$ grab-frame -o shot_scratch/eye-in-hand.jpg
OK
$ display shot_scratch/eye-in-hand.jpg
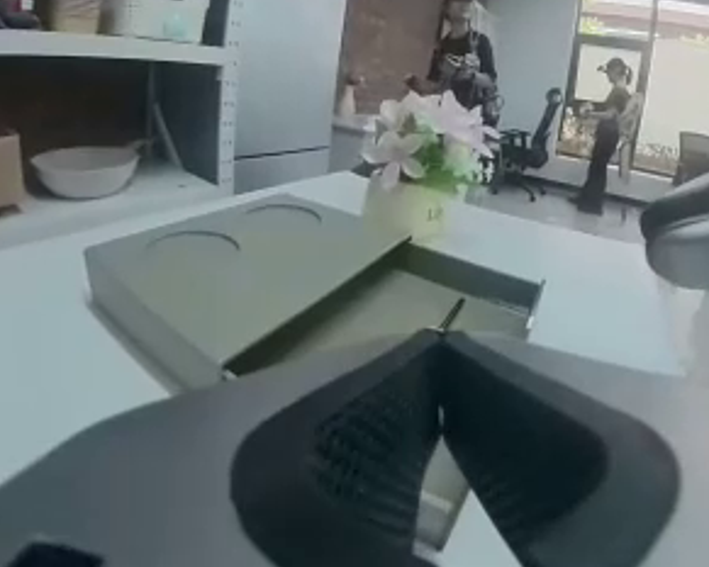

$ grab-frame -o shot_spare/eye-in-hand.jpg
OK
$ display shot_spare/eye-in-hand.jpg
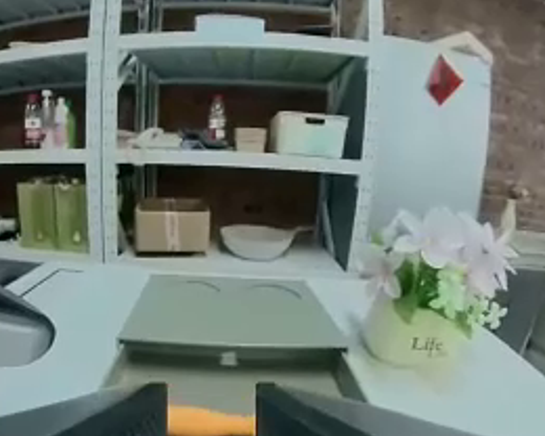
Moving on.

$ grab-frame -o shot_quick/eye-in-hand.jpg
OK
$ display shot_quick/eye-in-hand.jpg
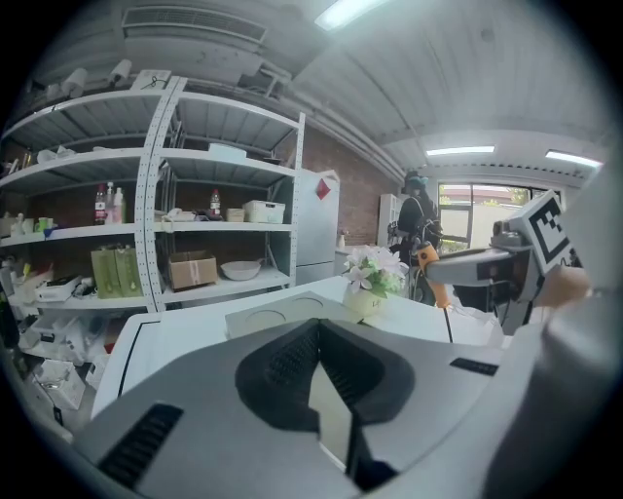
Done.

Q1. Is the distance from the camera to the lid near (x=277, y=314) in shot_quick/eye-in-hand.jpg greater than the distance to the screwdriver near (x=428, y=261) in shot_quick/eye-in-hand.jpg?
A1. yes

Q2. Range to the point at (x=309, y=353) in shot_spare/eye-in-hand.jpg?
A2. 12.4 inches

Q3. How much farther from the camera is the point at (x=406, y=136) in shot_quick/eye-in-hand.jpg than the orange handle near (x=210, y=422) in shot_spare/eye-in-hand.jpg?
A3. 66.7 inches

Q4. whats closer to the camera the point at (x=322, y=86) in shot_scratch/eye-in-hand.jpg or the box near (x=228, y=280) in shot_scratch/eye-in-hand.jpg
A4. the box near (x=228, y=280) in shot_scratch/eye-in-hand.jpg

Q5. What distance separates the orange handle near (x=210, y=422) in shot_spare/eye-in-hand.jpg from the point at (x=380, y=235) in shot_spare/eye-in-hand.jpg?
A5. 10.9 inches

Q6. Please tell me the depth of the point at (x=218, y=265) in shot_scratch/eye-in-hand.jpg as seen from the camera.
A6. 11.5 inches

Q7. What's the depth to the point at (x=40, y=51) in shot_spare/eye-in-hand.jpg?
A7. 36.7 inches

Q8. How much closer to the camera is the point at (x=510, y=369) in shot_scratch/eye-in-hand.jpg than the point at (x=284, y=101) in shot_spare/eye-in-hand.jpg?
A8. 62.2 inches

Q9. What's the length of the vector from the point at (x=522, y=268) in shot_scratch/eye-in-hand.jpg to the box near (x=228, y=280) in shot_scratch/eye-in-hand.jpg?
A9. 12.9 inches

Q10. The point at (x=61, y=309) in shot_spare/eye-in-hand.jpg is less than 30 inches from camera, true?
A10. yes

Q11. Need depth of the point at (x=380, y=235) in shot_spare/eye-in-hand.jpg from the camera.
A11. 15.1 inches

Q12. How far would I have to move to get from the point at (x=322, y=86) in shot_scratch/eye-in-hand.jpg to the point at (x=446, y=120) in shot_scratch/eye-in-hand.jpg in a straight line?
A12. 45.5 inches

